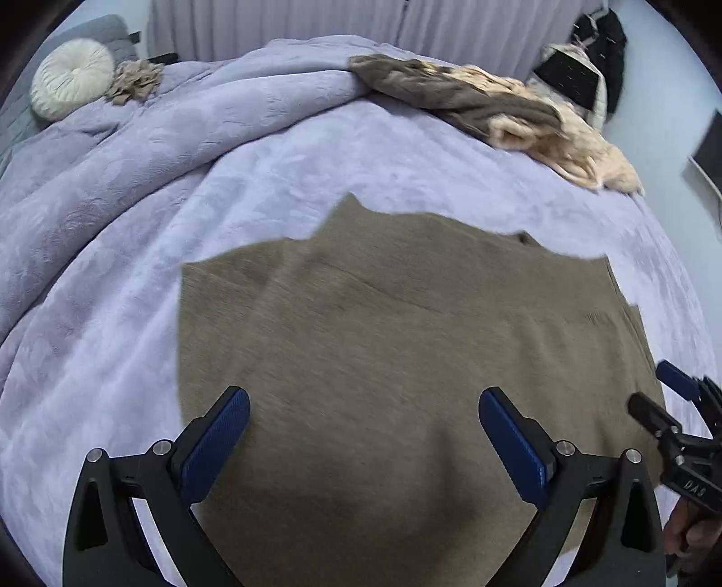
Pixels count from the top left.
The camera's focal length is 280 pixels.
Is point column 548, row 286 in excess of 0.5 meters from the lens? Write 1 for yes and 0 for no. -> 0
Is point column 208, row 130 in excess of 0.41 meters from the lens? Write 1 for yes and 0 for no. -> 0
Is the lilac bedcover at column 135, row 316 in excess of 0.1 meters from the lens? Write 1 for yes and 0 for no. -> 1
Is the olive-brown garment at column 384, row 342 in excess of 0.1 meters from the lens? Write 1 for yes and 0 for no. -> 1
